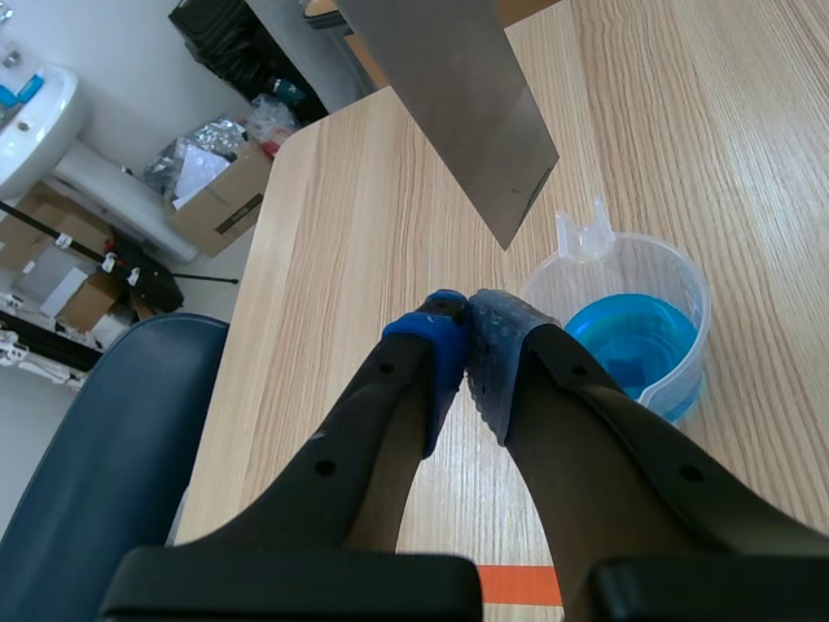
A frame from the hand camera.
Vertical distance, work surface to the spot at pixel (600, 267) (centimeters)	6.7
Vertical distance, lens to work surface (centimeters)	31.1
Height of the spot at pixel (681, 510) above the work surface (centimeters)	24.1
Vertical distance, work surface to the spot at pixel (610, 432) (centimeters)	23.5
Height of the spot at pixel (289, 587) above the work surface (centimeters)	27.4
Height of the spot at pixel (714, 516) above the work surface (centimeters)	24.0
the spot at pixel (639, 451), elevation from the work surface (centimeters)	23.7
